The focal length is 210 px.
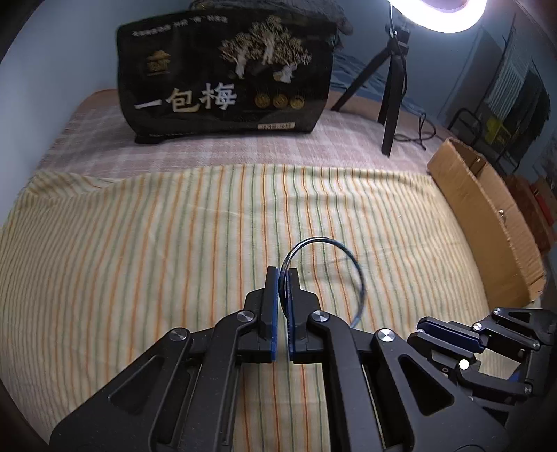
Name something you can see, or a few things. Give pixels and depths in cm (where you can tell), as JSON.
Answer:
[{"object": "black printed bag", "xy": [222, 76], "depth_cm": 18.0}, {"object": "tripod", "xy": [393, 97], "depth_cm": 24.0}, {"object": "thin blue bangle", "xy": [360, 278]}]

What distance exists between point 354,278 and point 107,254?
0.192m

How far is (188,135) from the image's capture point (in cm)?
22.2

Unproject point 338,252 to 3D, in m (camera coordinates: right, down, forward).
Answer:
(0.048, 0.026, 0.164)

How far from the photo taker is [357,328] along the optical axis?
0.130 metres

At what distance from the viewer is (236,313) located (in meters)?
0.081

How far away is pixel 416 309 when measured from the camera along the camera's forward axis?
0.142 metres

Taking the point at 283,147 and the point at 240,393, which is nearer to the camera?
the point at 240,393

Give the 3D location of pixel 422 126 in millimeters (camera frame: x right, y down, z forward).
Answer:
(359, -233, 410)

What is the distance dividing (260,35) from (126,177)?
193mm

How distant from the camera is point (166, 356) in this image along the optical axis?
0.174 feet

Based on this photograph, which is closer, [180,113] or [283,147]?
[180,113]

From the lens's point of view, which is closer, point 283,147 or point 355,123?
point 283,147

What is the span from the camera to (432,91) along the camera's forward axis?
4.336ft

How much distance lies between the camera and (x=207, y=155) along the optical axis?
0.675ft

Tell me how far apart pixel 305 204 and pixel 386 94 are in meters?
0.281

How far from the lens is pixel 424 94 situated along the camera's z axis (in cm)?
135.8

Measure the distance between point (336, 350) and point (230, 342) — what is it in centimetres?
3.6
